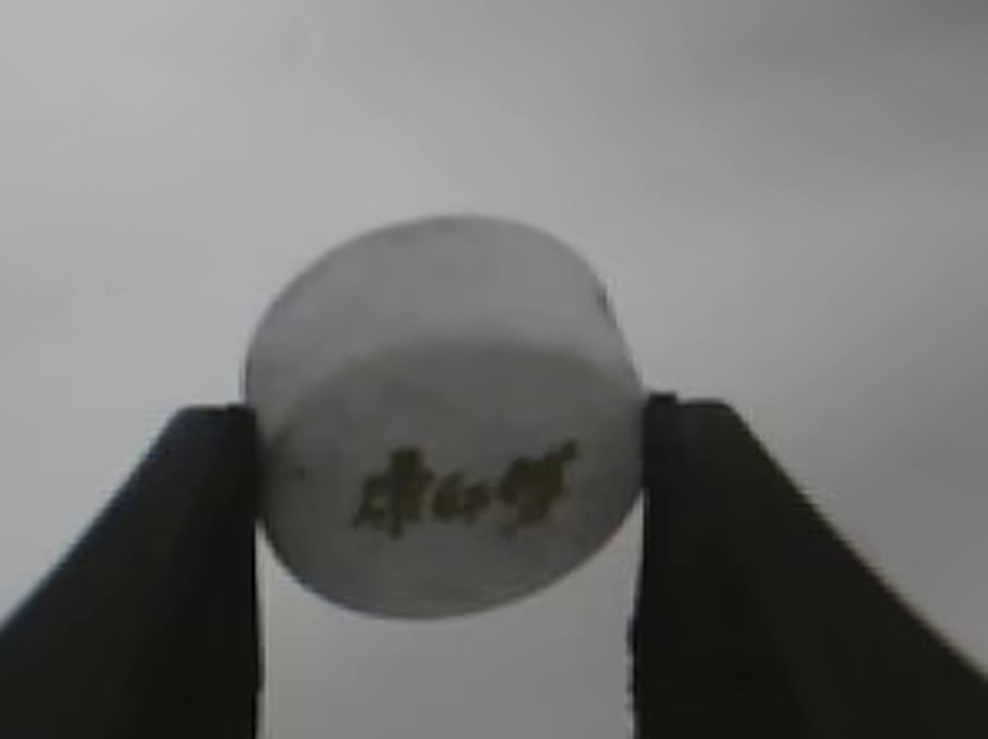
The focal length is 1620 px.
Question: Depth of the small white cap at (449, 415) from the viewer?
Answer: About 10.7 cm.

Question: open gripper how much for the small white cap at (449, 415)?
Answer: That'd be about 2.6 cm.

